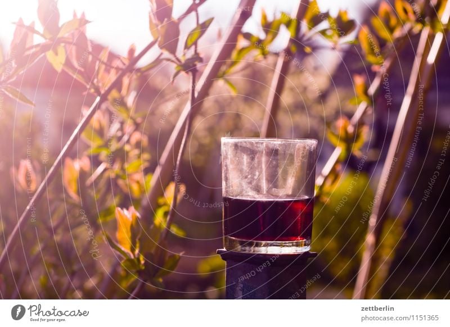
From the image, the width of the drinking glass @ x=268, y=194 is estimated at 0.071 metres.
Taking its longest dimension, the glass rim measures about 0.076 metres.
A ruler laid along the post top would read about 0.077 metres.
In real life, the red wine in glass @ x=268, y=219 is about 0.069 metres long.
The scene depth at the drinking glass @ x=268, y=194 is 0.522 metres.
The actual distance between the red wine in glass @ x=268, y=219 and the glass rim @ x=270, y=140 is close to 0.061 metres.
